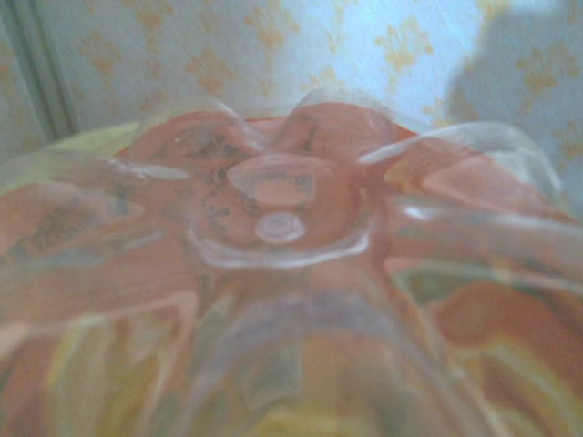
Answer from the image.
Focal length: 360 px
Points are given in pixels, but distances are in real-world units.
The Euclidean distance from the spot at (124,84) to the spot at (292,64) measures 22.6cm.
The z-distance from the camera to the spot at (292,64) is 40.6cm.
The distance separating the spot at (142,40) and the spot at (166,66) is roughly 3.8cm.
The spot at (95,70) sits 45.9cm from the camera.
